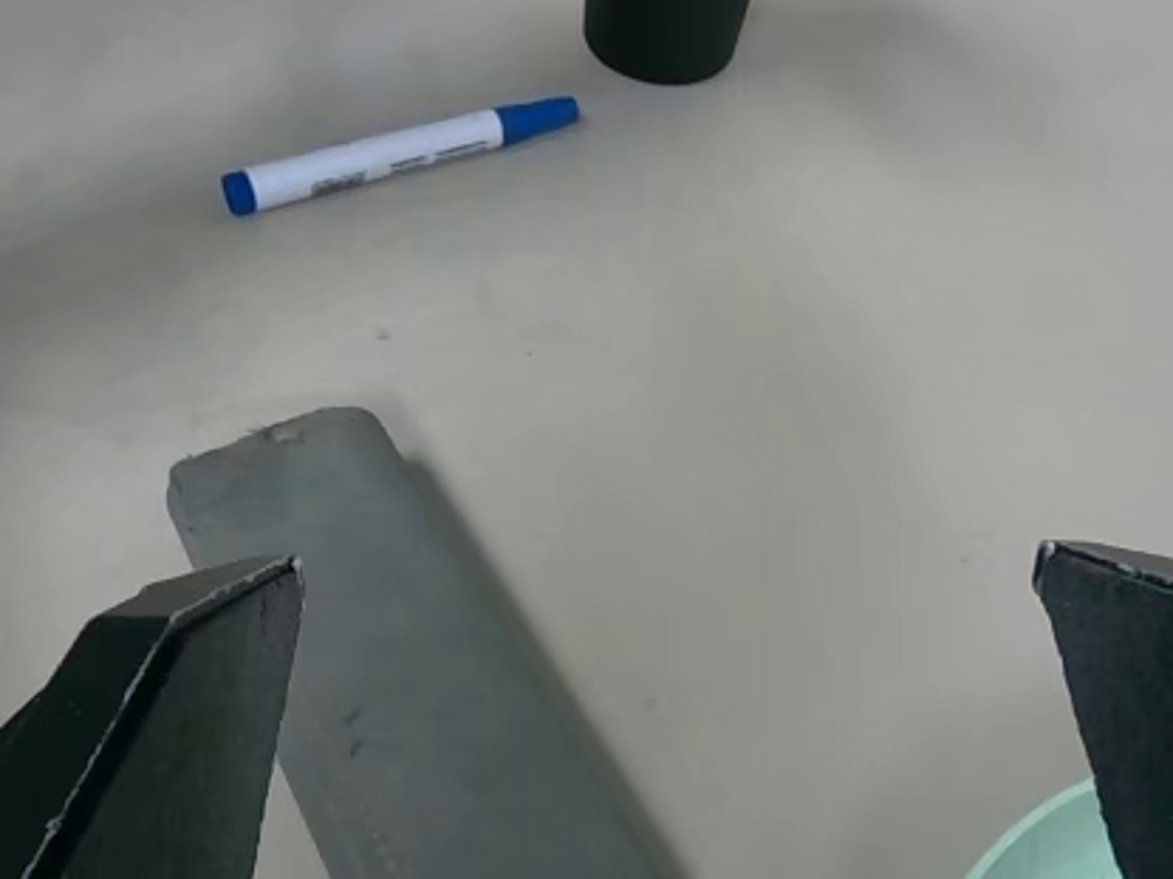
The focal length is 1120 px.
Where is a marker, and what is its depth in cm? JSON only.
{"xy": [414, 148], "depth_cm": 35.6}
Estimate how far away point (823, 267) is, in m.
0.347
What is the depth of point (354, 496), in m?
0.273
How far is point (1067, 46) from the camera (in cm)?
42.4
